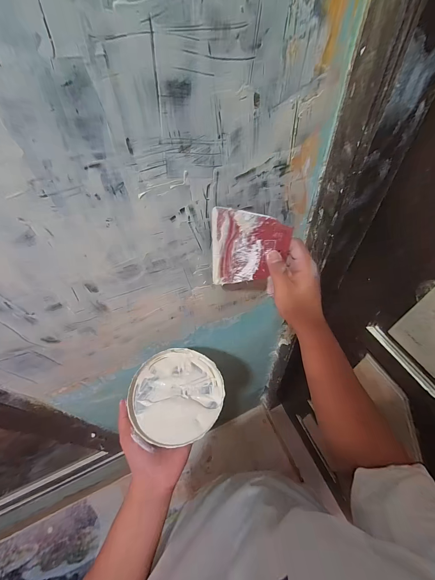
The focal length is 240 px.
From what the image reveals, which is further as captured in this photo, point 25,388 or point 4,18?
point 25,388

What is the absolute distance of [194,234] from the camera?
1.101ft

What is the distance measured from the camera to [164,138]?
0.781 ft

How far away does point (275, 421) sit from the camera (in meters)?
1.28

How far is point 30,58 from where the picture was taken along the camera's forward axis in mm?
169

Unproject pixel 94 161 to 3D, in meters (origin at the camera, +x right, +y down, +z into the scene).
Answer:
(-0.117, -0.123, 0.228)

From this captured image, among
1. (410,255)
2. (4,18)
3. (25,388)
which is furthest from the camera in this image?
(25,388)

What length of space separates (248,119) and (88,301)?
0.31m

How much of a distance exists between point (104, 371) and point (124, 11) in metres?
0.51

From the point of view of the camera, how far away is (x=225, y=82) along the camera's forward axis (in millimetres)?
225

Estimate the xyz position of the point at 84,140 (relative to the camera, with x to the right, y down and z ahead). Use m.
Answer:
(-0.120, -0.134, 0.215)

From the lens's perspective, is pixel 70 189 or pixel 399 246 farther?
pixel 399 246

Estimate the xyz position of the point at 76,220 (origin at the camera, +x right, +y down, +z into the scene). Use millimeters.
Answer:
(-154, -76, 260)

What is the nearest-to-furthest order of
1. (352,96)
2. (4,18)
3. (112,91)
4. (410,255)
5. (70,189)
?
(4,18) < (112,91) < (70,189) < (352,96) < (410,255)

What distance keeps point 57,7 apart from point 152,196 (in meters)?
0.14

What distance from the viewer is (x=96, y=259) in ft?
0.99

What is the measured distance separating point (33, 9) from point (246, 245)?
266 mm

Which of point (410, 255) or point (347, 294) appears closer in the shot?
point (410, 255)

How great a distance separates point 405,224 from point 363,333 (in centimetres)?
24.7

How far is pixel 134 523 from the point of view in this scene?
30.3 cm

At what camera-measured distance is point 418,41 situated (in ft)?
0.69

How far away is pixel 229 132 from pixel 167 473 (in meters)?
0.43

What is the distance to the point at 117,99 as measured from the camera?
0.20 meters
